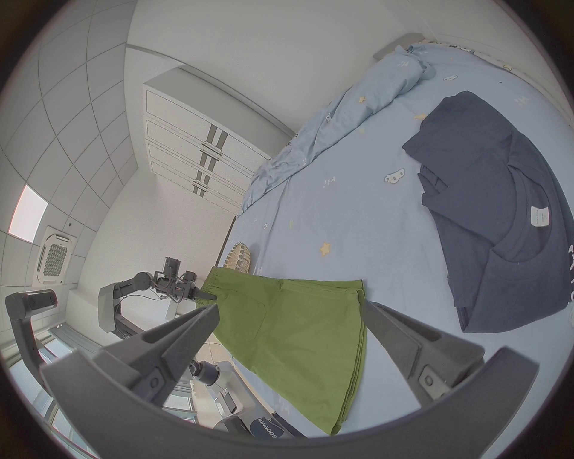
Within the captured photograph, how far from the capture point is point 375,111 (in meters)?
0.431

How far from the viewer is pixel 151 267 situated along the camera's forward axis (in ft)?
7.973

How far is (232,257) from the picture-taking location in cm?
84.6

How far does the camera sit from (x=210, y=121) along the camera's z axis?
3.739ft

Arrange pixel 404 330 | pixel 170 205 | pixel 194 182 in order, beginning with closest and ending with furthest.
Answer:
1. pixel 404 330
2. pixel 194 182
3. pixel 170 205

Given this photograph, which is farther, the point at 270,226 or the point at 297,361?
the point at 270,226

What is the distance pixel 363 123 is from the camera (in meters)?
0.472

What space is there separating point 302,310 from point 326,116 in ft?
2.551

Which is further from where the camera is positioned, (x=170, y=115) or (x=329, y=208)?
(x=170, y=115)

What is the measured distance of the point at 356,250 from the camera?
0.996 ft

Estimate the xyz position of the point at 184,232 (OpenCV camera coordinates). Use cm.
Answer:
(-210.1, 5.6, 286.3)

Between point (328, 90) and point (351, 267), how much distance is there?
5.312 feet

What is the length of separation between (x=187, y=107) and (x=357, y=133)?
1465mm

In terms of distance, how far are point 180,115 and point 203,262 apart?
2.736 meters

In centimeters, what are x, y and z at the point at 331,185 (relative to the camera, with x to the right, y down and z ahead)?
(14.6, -14.3, 47.8)

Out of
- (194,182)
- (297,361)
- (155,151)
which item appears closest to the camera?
(297,361)

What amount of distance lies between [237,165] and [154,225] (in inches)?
94.17

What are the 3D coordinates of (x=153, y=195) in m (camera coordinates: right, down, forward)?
(-2.731, -0.708, 2.548)

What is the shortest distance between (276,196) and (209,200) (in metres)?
2.040

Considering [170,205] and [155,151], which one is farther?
[170,205]

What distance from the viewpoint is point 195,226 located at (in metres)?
2.994

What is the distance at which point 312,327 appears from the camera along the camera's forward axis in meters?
0.295

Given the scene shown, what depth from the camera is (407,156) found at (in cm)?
27.8
